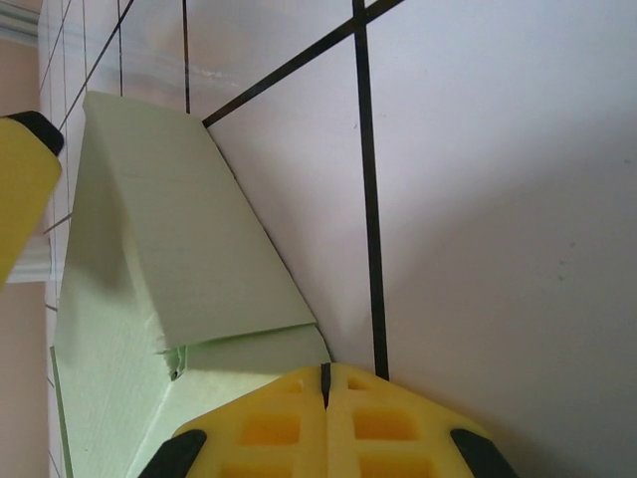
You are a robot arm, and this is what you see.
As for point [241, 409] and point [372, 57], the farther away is point [372, 57].
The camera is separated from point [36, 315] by 55.9 centimeters.
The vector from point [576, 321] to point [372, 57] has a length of 6.9 centimeters.
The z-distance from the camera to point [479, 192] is 7.2 centimeters.
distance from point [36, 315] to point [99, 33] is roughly 44.7 centimeters
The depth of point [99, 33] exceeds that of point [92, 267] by 15.8 centimeters.
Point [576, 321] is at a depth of 6.0 centimeters.
